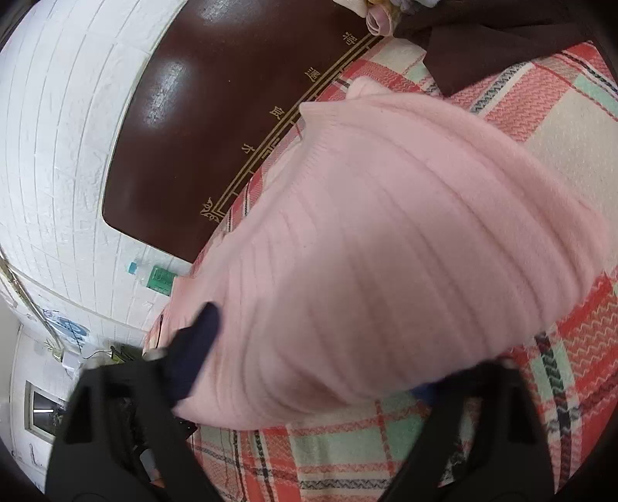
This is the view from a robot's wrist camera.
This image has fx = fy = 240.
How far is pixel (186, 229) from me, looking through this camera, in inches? Relative to the camera, pixel (186, 229) sits at a depth of 17.6 inches.
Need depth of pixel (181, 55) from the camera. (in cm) From the viewpoint of this photo, pixel (181, 55) is 21.3 centimetres away.
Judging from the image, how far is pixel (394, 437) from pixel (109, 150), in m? From pixel (394, 437) to pixel (109, 150) it is 0.520 metres.
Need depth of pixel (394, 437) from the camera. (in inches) Relative to the camera, pixel (394, 437) sits at a depth of 3.1 inches.
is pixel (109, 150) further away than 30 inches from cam No.
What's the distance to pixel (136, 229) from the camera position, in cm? Pixel (136, 229) sits 42.7 centimetres from the camera.
